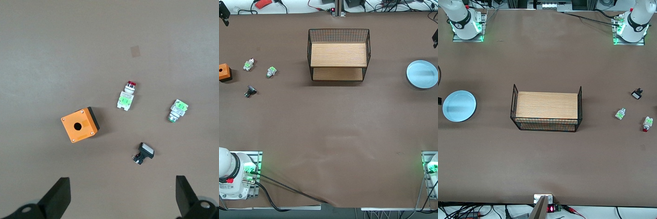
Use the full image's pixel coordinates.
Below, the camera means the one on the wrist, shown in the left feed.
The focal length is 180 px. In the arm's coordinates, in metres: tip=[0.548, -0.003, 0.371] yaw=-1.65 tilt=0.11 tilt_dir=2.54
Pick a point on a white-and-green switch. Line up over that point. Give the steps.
White-and-green switch: pixel (176, 110)
Going straight down, the gripper lands at: (138, 111)
Offset right in the picture ≈ 0.109 m
Offset up in the picture ≈ 0.005 m
Picture right, in the arm's axes = (cos(yaw), sin(yaw)) = (cos(-1.65), sin(-1.65)) = (-0.079, -0.997)
Picture up, in the arm's axes = (-sin(yaw), cos(yaw)) = (0.997, -0.079)
Move = offset right · picture right + offset up · picture up = 0.109 · (-0.079, -0.997) + 0.005 · (0.997, -0.079) = (-0.004, -0.109) m
Goal = tip + move = (0.548, -0.003) + (-0.004, -0.109) = (0.544, -0.112) m
Length of the move = √((-0.004)² + (-0.109)²) = 0.109 m
Lined up already (within 0.02 m)? 0.109 ≥ 0.02, so no
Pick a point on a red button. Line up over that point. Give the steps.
Red button: pixel (127, 96)
Going straight down, the gripper lands at: (138, 111)
Offset right in the picture ≈ -0.030 m
Offset up in the picture ≈ 0.046 m
Picture right, in the arm's axes = (cos(yaw), sin(yaw)) = (cos(-1.65), sin(-1.65)) = (-0.079, -0.997)
Picture up, in the arm's axes = (-sin(yaw), cos(yaw)) = (0.997, -0.079)
Move = offset right · picture right + offset up · picture up = -0.030 · (-0.079, -0.997) + 0.046 · (0.997, -0.079) = (0.048, 0.026) m
Goal = tip + move = (0.548, -0.003) + (0.048, 0.026) = (0.596, 0.023) m
Length of the move = √(0.048² + 0.026²) = 0.055 m
Lined up already (within 0.02 m)? 0.055 ≥ 0.02, so no
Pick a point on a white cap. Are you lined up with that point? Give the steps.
White cap: pixel (144, 153)
Going straight down, the gripper lands at: (138, 111)
Offset right in the picture ≈ 0.017 m
Offset up in the picture ≈ -0.120 m
Picture right, in the arm's axes = (cos(yaw), sin(yaw)) = (cos(-1.65), sin(-1.65)) = (-0.079, -0.997)
Picture up, in the arm's axes = (-sin(yaw), cos(yaw)) = (0.997, -0.079)
Move = offset right · picture right + offset up · picture up = 0.017 · (-0.079, -0.997) + (-0.120) · (0.997, -0.079) = (-0.121, -0.007) m
Goal = tip + move = (0.548, -0.003) + (-0.121, -0.007) = (0.427, -0.010) m
Length of the move = √((-0.121)² + (-0.007)²) = 0.121 m
Lined up (within 0.02 m)? 0.121 ≥ 0.02, so no
